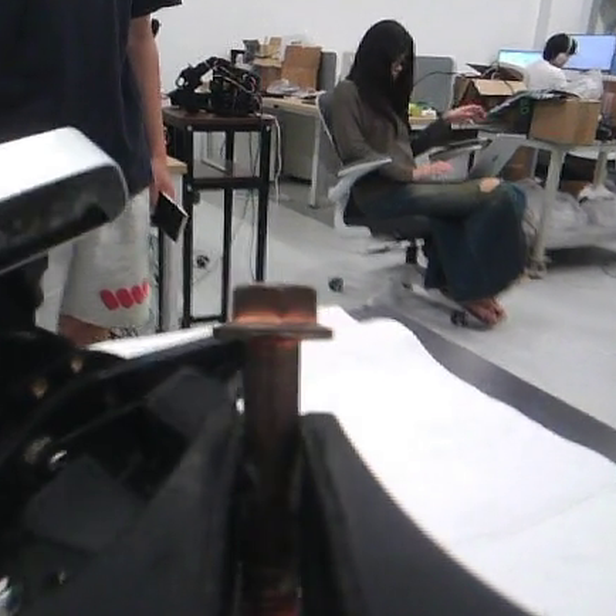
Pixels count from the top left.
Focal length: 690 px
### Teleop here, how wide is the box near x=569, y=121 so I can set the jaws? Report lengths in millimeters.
199 millimeters

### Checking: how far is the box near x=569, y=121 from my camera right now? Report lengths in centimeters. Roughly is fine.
336 centimeters

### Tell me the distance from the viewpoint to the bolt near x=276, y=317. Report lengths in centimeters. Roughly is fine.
11 centimeters

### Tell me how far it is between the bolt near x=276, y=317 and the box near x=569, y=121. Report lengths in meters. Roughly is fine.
3.63 meters

